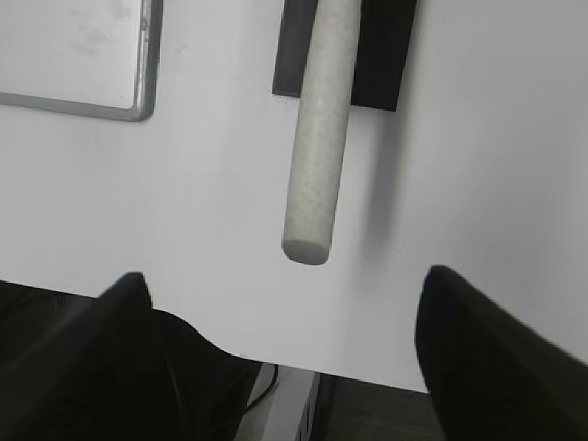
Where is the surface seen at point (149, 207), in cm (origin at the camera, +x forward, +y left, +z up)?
(34.7, 9.8, 0.9)

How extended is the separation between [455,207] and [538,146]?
62mm

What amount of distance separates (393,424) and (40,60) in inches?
44.66

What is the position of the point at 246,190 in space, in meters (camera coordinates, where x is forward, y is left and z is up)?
(0.339, 0.032, 0.020)

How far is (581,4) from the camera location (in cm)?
29.6

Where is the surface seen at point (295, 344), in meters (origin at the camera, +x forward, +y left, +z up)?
(0.361, -0.001, -0.087)

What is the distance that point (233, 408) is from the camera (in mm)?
649

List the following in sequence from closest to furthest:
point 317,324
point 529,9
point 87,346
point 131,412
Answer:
point 87,346 < point 131,412 < point 529,9 < point 317,324

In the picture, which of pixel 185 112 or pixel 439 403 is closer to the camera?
pixel 439 403

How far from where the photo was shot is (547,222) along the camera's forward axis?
1.071ft

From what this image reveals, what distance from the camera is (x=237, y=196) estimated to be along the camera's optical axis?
0.340 meters

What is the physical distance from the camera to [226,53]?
1.051 ft

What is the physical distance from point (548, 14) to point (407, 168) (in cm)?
12.0

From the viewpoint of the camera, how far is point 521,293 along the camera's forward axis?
33.9 cm

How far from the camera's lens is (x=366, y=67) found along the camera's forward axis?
309 millimetres

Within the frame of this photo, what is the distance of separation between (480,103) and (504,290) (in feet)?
0.401

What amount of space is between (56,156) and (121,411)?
0.284m

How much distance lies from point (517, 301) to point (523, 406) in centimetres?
29.0

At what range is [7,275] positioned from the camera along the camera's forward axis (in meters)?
0.368

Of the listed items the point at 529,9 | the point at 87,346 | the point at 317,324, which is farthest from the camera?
the point at 317,324

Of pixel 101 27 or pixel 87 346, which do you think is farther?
pixel 101 27

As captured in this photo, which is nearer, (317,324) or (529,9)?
(529,9)

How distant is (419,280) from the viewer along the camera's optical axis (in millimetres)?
342
